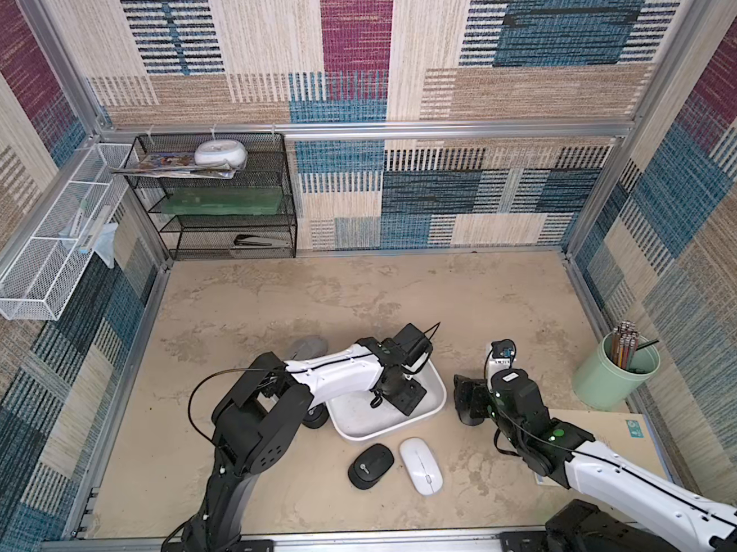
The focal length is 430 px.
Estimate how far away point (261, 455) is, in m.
0.51
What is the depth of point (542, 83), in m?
0.90
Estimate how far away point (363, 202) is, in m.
1.15
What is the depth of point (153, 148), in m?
0.95
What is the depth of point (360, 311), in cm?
110.0
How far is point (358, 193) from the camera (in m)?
1.12
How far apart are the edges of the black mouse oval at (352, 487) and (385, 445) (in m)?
0.10
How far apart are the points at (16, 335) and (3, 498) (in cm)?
26.4
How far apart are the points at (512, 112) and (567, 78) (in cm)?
11.9
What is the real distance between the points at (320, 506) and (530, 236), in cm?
92.1
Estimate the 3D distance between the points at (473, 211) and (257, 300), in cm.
63.4
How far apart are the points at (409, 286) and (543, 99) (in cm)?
52.9
